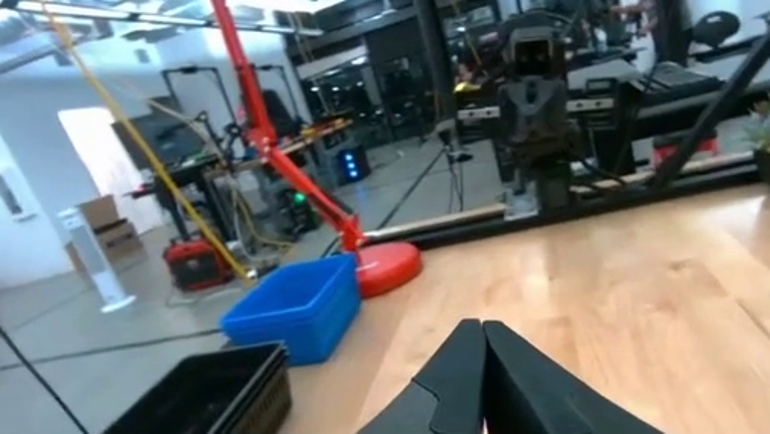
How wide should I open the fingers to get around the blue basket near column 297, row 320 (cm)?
16.0
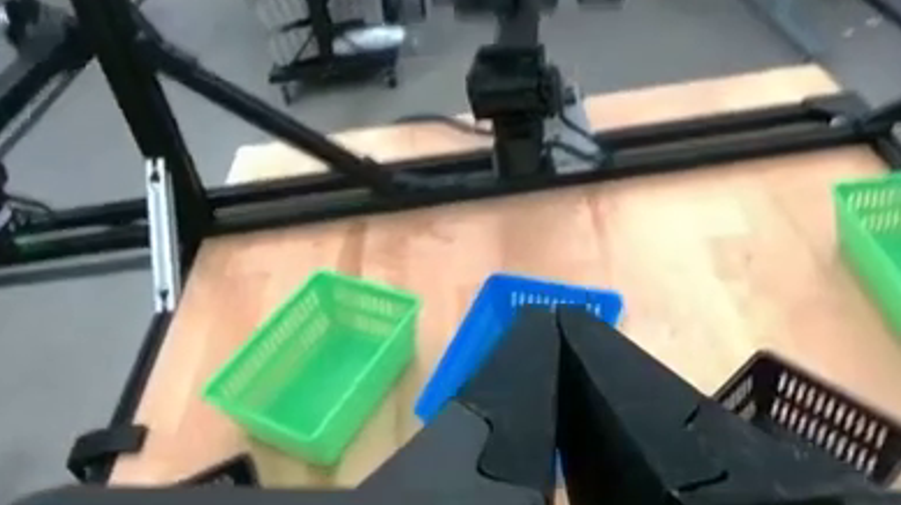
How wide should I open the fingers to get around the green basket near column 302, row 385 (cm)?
15.4
